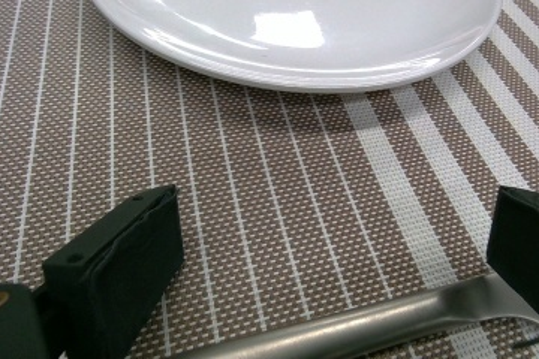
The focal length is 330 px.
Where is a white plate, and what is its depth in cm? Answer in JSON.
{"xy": [303, 38], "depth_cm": 14.9}
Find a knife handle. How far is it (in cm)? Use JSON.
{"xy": [348, 329], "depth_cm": 8.8}
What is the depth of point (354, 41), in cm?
15.3
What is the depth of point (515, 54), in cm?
16.1
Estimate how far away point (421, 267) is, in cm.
10.3
